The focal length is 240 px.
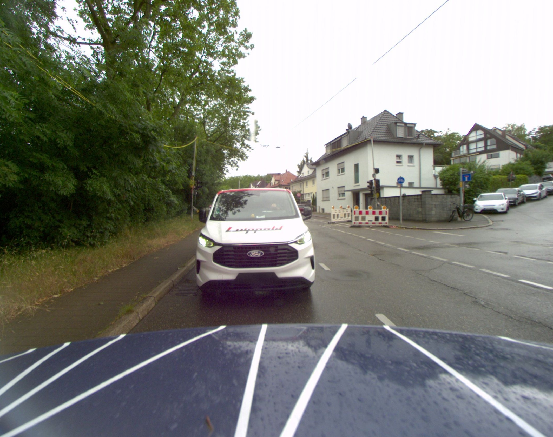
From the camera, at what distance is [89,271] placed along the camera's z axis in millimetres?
4474

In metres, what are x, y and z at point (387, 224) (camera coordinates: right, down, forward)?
(6.60, 0.35, 14.64)

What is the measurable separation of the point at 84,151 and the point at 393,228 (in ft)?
47.9

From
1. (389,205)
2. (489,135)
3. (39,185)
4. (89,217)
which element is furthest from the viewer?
(489,135)

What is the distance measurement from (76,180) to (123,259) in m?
2.52

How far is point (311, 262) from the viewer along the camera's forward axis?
376 cm

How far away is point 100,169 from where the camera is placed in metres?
5.64

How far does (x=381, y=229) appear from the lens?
14537mm

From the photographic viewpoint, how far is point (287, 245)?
3.57 meters

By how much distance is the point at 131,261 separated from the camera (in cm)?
603

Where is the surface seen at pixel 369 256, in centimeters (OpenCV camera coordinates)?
(288, 118, 763)

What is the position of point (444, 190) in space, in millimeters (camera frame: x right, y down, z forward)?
(15290, -2574, 22308)

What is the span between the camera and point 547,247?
26.5 feet

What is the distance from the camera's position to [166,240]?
357 inches

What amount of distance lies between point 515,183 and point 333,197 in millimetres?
20854

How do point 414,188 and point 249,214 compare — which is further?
point 414,188

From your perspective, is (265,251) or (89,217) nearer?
(265,251)

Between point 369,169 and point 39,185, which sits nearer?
point 39,185

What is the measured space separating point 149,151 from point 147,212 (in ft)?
24.3

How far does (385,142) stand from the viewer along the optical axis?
2391 centimetres

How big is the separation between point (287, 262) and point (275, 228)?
0.81 metres

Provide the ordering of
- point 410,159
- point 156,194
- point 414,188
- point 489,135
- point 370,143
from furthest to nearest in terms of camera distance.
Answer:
point 489,135
point 410,159
point 370,143
point 414,188
point 156,194

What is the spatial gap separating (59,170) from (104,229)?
2539mm
